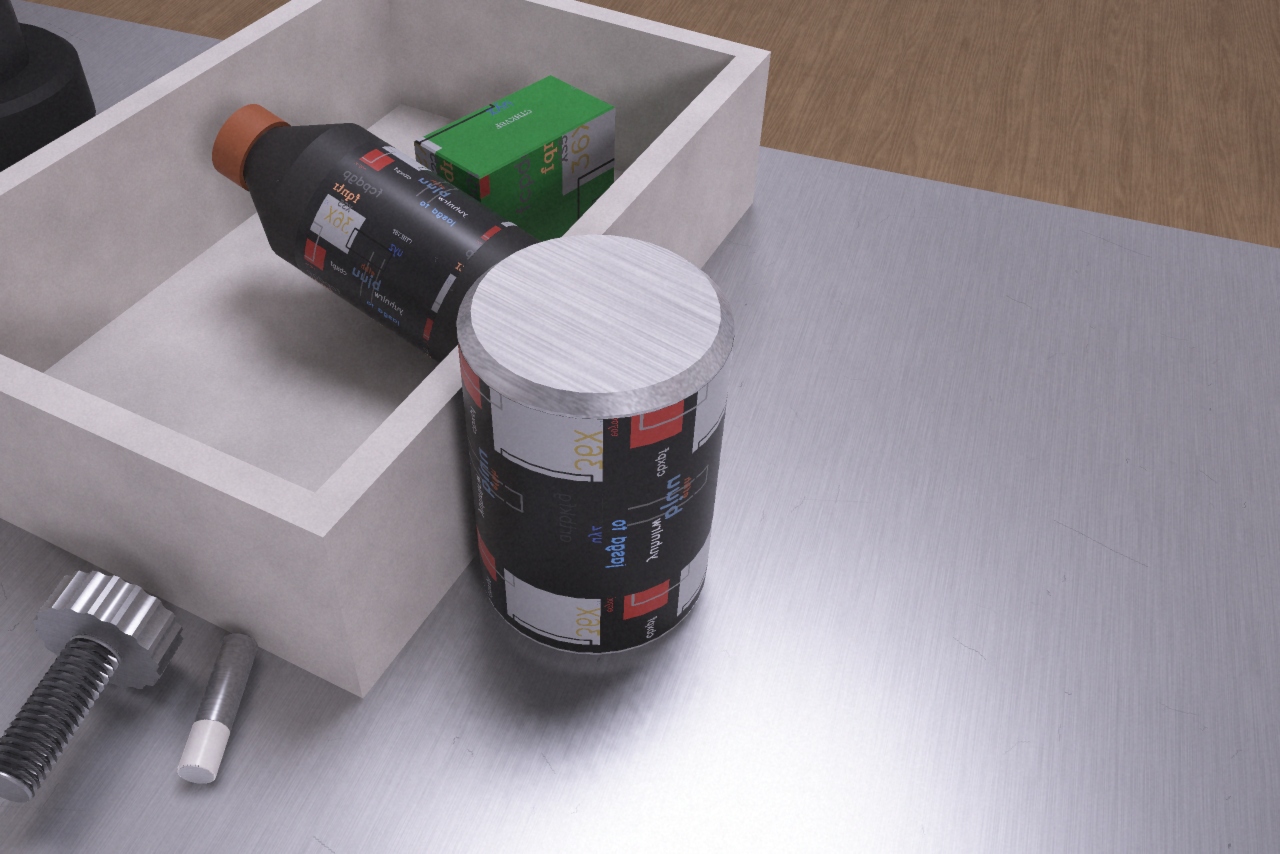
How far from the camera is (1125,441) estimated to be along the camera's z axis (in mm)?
434

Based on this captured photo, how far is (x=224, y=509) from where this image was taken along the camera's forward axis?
308 millimetres

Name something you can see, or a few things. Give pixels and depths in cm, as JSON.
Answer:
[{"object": "bolt", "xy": [92, 654], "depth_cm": 32.4}, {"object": "can", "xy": [594, 436], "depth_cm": 28.7}]

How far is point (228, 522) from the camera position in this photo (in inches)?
12.29

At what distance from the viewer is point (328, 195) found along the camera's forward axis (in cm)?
40.4

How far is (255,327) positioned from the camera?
1.507ft

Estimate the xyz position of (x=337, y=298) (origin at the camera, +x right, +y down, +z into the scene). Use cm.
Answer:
(-12.4, -5.3, 47.4)

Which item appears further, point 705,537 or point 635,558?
point 705,537

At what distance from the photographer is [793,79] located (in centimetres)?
215.0

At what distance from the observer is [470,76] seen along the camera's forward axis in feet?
1.817

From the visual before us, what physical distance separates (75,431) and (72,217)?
0.140 meters

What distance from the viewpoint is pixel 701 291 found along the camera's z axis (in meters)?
0.312

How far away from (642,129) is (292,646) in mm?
291

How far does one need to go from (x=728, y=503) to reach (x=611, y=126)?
0.171 meters

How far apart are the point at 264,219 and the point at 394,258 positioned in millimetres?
56

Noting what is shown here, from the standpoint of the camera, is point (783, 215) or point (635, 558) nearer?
point (635, 558)

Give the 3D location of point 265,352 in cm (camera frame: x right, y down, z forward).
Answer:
(-14.5, -2.9, 44.9)
